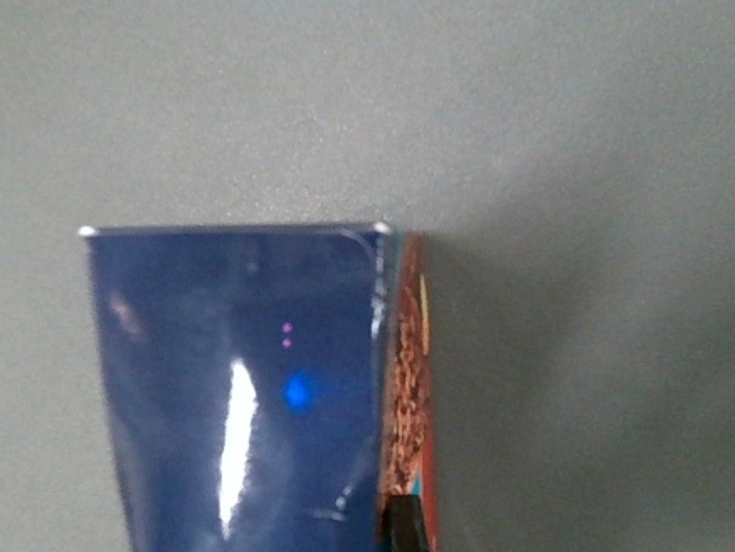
- how far the spot at (337, 539) from the cookie box at (253, 470)
- about 1.7 cm
- Depth of the spot at (274, 191) minus depth of the spot at (138, 532)?
- about 16.2 cm
- Find the distance between the cookie box at (253, 470) and the camera.
- about 9.5 cm
- Does the spot at (579, 266) or the spot at (337, 539) sit farther from the camera?
- the spot at (579, 266)
- The spot at (274, 191) is how far from the spot at (675, 483)?
- about 19.3 cm
